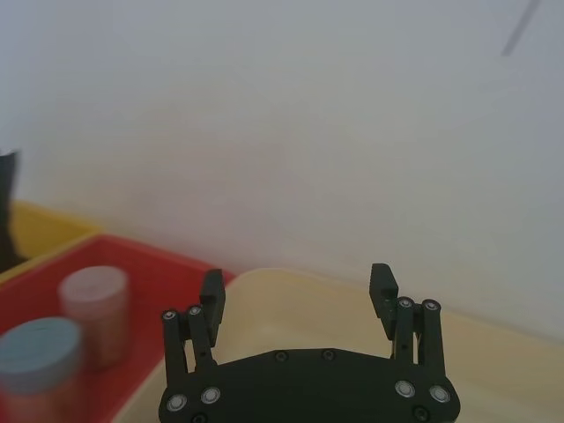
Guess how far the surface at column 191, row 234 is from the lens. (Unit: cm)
41.1
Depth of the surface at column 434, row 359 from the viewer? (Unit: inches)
5.0
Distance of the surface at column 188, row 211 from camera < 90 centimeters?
Yes.
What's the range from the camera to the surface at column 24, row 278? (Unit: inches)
12.1
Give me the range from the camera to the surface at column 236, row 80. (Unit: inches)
12.8
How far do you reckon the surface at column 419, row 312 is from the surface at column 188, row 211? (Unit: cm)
30.8
